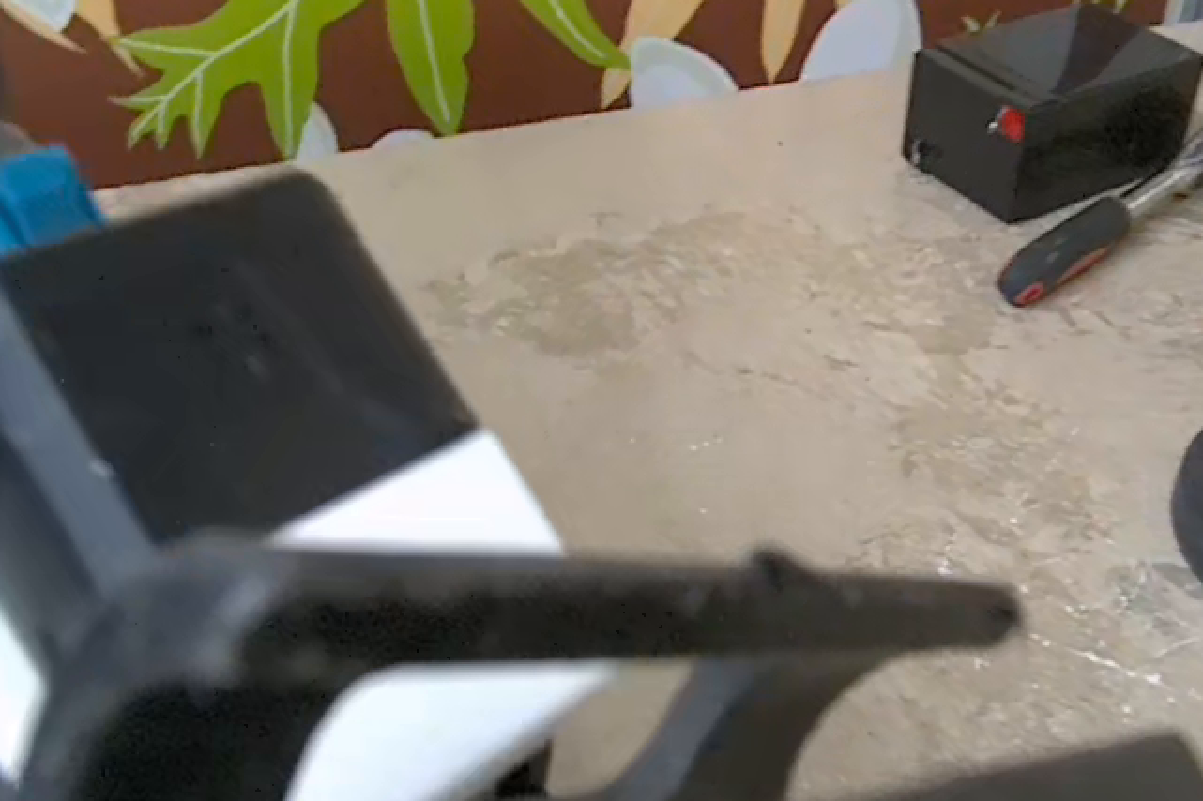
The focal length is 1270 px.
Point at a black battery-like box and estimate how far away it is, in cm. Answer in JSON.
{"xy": [1046, 111], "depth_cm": 49.2}
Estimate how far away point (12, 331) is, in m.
0.083
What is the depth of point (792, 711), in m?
0.075
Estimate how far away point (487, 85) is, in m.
0.625
